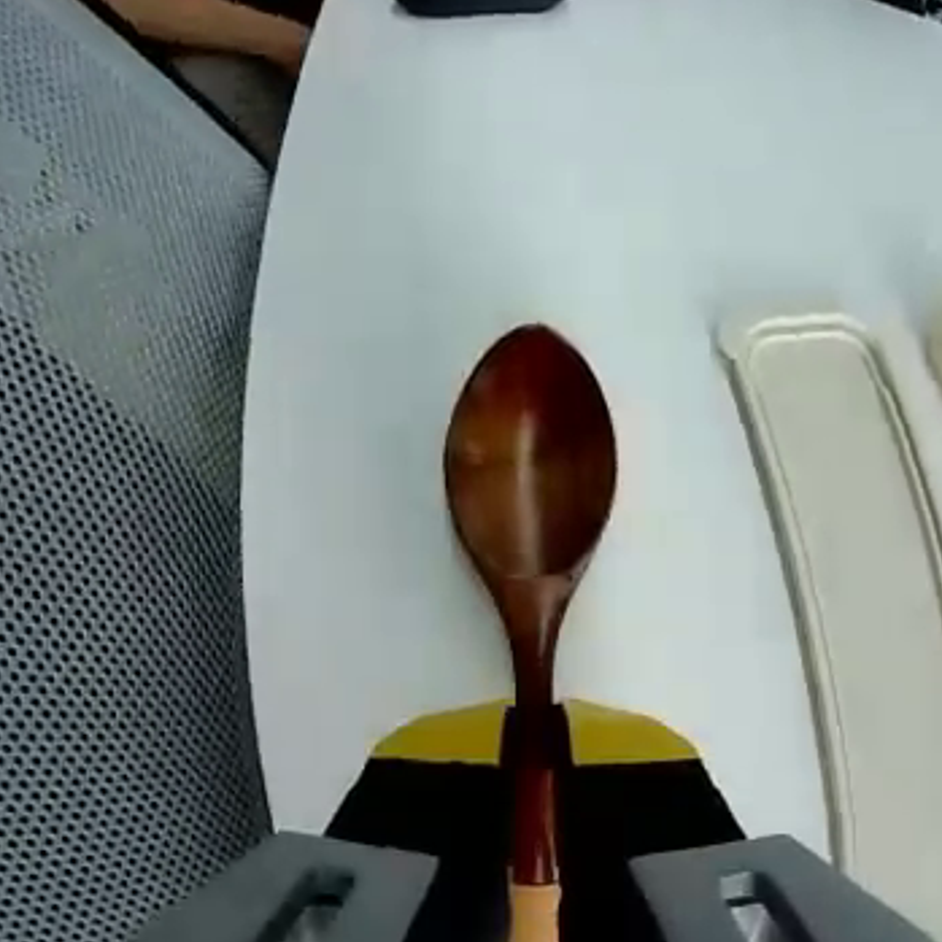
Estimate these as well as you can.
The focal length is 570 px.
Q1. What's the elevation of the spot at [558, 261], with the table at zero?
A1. ~0mm

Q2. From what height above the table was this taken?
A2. ~146mm

